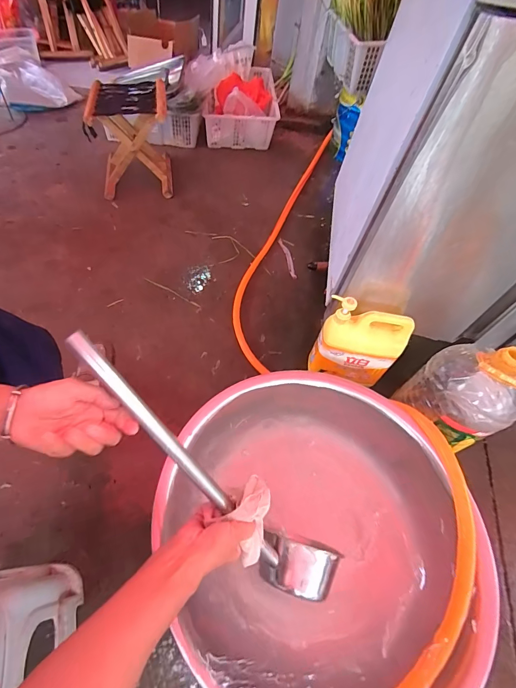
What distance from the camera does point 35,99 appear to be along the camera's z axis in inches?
65.60

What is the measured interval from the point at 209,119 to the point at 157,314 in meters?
1.04

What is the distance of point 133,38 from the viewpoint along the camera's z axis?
60.21 inches

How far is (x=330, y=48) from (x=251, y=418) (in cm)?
150.0

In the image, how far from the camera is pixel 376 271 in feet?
2.42

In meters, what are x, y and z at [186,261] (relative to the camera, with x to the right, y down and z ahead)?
(-0.256, -0.291, 1.176)

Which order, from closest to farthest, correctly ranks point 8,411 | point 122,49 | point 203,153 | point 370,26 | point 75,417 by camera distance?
point 8,411 → point 75,417 → point 370,26 → point 203,153 → point 122,49

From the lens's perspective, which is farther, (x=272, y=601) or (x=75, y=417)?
(x=272, y=601)

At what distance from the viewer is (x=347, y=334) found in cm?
80.3

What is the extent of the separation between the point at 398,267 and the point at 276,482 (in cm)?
49.0

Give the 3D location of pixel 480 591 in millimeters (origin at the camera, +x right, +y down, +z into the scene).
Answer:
(343, 387, 595)

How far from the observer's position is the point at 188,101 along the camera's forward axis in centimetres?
133.1

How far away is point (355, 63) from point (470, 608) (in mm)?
1479

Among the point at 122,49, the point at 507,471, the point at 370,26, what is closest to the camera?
the point at 507,471

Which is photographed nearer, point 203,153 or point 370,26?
point 370,26

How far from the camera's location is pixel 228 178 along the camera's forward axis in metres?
1.48

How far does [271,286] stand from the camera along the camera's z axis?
116.7 centimetres

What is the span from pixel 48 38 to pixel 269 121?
5.343 ft

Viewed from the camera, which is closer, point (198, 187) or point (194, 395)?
point (194, 395)

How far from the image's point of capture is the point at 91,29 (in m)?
1.90

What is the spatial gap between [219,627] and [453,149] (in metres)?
0.81

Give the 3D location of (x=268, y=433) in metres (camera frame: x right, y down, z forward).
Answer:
(0.016, 0.181, 0.715)

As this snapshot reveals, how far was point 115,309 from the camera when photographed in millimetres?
1025
